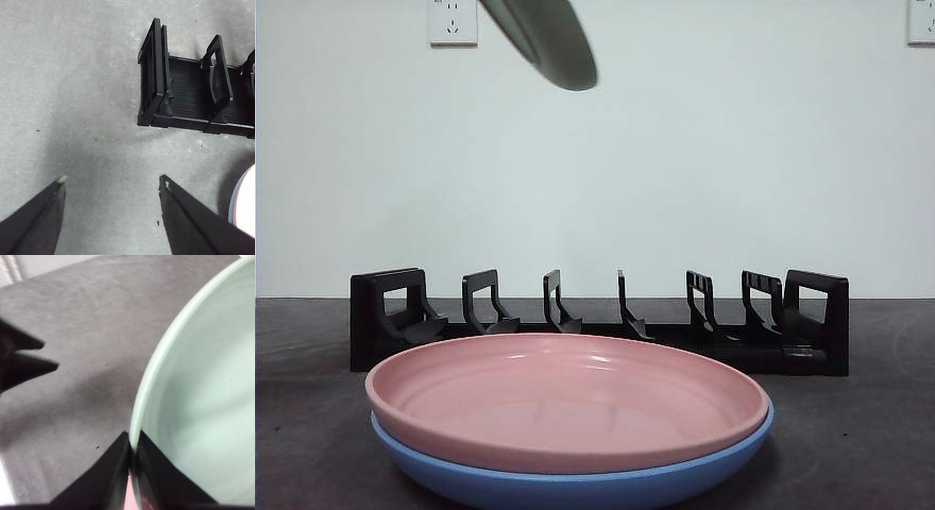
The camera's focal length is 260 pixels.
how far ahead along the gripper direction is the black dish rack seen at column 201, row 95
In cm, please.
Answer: about 27.6 cm
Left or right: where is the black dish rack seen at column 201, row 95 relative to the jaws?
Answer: right
